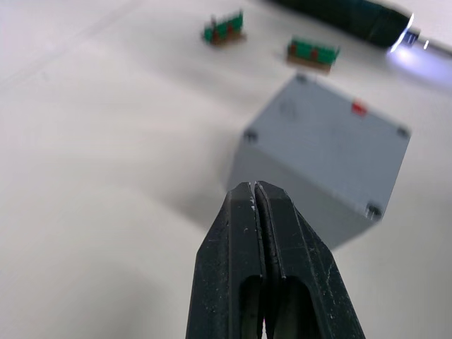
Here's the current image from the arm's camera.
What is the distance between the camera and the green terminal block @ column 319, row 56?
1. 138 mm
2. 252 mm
2. 252 mm
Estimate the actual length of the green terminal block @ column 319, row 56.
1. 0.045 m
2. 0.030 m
1. 0.045 m
